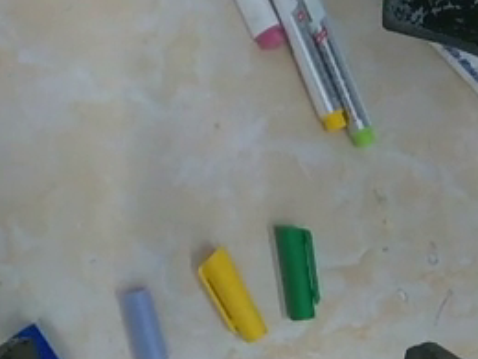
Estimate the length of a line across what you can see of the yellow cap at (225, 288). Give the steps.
Actual size ≈ 3.9 cm
Edges: (209, 257), (253, 339)
Apparent size = √((253 − 209)² + (339 − 257)²) = 93 px
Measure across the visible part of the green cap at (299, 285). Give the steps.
Actual size ≈ 4.0 cm
Edges: (292, 227), (304, 318)
Apparent size = √((304 − 292)² + (318 − 227)²) = 92 px
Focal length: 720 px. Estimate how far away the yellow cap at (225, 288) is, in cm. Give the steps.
Depth = focal length × actual size / apparent size = 720 × 3.9 / 93 = 30.2 cm
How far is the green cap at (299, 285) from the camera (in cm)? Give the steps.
Depth = focal length × actual size / apparent size = 720 × 4.0 / 92 = 31.3 cm
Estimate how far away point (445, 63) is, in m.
0.347
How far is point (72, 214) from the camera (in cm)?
29.4
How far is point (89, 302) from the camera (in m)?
0.294
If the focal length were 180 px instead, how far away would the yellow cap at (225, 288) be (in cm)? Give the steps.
Depth = focal length × actual size / apparent size = 180 × 3.9 / 93 = 7.5 cm
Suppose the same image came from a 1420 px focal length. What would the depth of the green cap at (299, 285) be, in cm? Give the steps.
Depth = focal length × actual size / apparent size = 1420 × 4.0 / 92 = 61.7 cm
